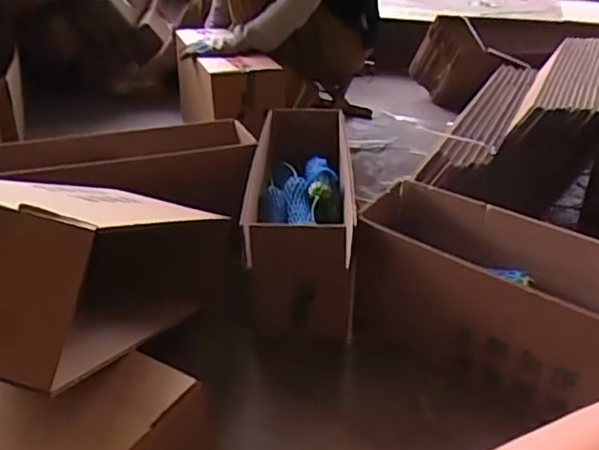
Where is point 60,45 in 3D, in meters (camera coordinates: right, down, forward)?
(-0.674, -0.507, 1.692)

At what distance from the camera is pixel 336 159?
1202 millimetres

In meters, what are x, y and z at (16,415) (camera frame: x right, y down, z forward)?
(-0.296, 0.200, 0.626)

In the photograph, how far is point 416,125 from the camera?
1.741 m

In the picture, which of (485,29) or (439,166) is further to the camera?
(485,29)

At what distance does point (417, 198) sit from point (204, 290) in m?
0.363

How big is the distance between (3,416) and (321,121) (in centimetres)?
79.2

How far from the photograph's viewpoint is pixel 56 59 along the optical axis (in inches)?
66.73

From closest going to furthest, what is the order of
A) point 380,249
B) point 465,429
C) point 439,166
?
point 465,429 → point 380,249 → point 439,166

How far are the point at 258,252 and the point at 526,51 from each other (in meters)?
1.100

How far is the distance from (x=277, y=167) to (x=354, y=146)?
19.77 inches

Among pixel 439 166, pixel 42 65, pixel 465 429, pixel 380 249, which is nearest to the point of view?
pixel 465 429

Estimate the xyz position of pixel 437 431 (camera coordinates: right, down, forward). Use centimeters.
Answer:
(17.6, 26.4, 76.4)

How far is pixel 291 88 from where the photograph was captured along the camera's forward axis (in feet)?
5.077

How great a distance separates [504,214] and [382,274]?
21.0 centimetres

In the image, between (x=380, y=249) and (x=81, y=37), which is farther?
(x=81, y=37)

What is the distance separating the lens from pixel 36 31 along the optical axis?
1651mm

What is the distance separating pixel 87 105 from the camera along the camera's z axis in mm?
1750

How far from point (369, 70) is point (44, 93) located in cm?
93.3

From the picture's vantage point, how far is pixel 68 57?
1.710 metres

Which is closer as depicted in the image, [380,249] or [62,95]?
[380,249]

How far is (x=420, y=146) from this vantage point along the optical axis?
5.260 feet

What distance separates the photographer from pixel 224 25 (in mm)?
1542
